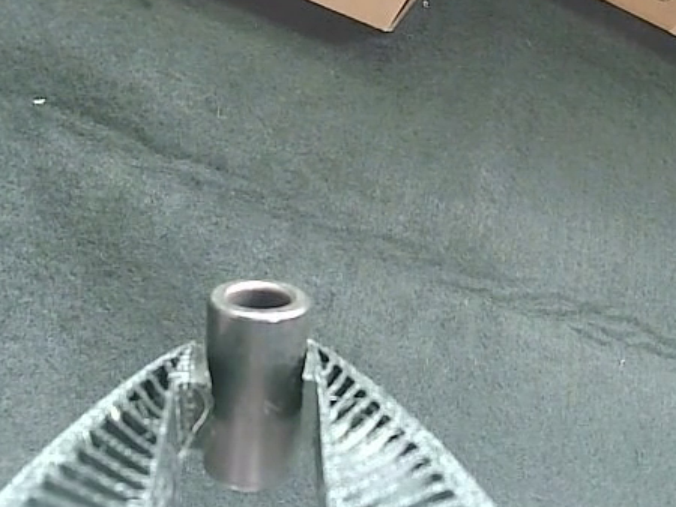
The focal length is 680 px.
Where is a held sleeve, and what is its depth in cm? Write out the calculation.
Pixel: (257, 405)
Opposite edges: (249, 491), (259, 281)
Size in the image = √((259 - 249)² + (491 - 281)²) = 210 px
Actual size ≈ 4.0 cm
Distance from the camera = focal length × actual size / size in the image = 680 × 4.0 / 210 = 13.0 cm
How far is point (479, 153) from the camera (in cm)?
30.3
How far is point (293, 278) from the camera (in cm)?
25.9
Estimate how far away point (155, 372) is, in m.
0.12
